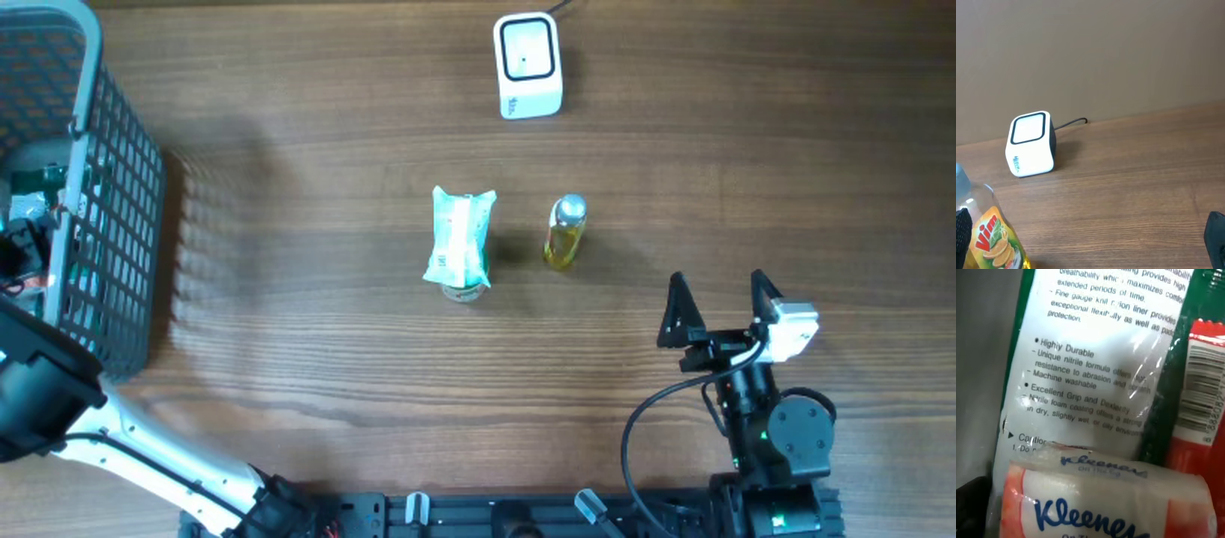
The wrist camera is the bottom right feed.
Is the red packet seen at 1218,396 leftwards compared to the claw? no
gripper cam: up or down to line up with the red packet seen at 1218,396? up
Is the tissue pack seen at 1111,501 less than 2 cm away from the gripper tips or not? no
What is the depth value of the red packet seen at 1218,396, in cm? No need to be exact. 7 cm
